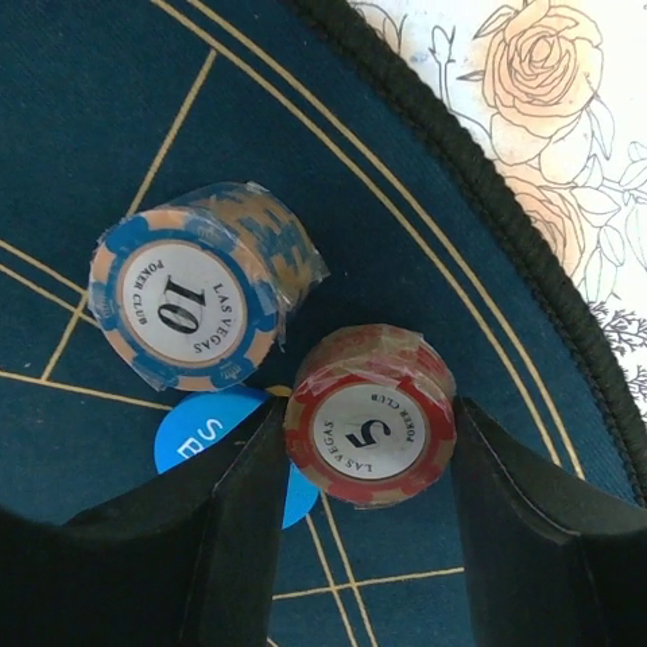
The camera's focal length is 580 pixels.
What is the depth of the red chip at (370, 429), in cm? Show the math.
Physical size: about 4.5 cm
Endpoints: (370, 325), (370, 506)
Apparent size = 506 - 325 = 181 px
Depth = focal length * physical size / apparent size = 580 * 4.5 / 181 = 14.4 cm
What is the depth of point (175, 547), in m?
0.063
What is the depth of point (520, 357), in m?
0.151
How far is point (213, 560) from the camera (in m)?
0.076
